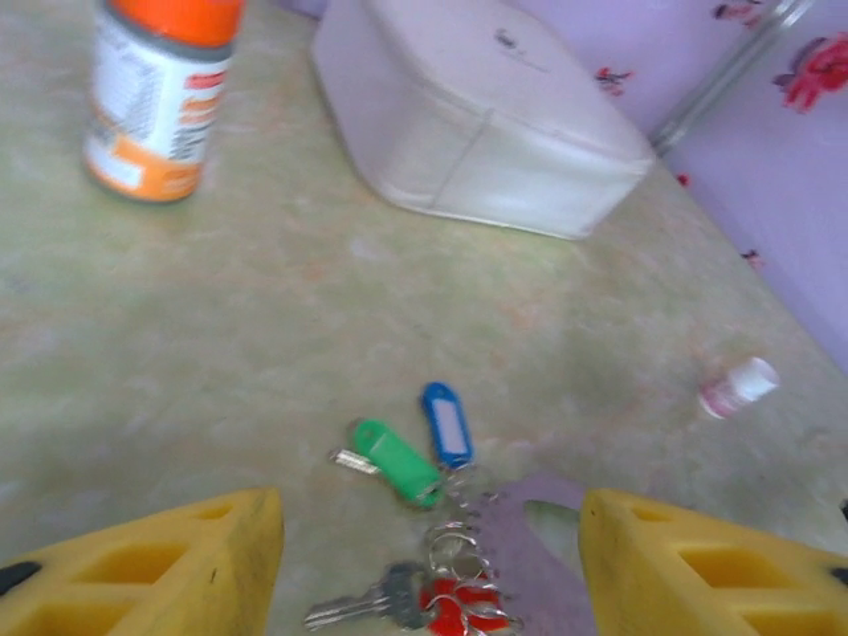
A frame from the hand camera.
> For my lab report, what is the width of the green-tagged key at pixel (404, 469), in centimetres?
1.8
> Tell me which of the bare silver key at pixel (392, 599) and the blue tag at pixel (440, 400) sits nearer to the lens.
bare silver key
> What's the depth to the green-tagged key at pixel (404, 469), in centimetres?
23.0
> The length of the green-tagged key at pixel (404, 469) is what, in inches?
2.0
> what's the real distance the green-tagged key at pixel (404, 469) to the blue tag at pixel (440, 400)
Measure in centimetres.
5.0
